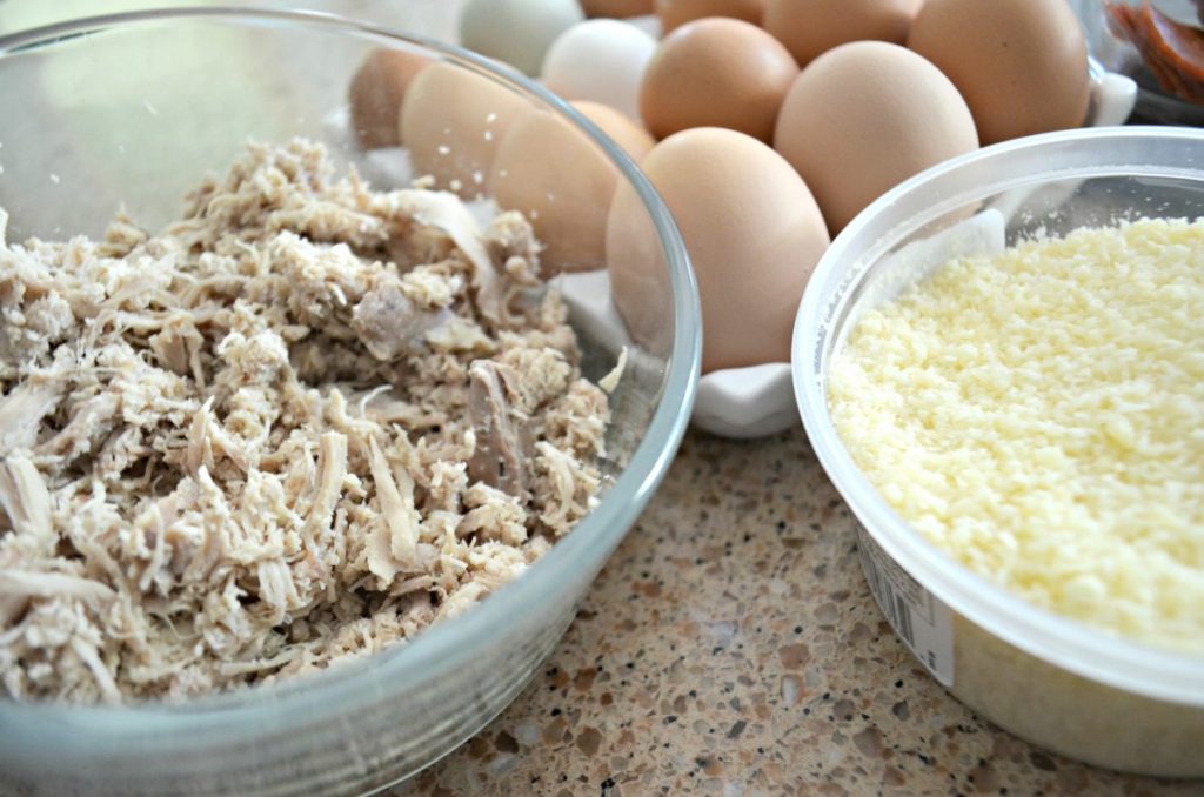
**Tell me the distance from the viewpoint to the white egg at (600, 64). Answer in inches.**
Depth: 17.8 in.

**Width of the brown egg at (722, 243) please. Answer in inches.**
About 2.1 in, judging by the image.

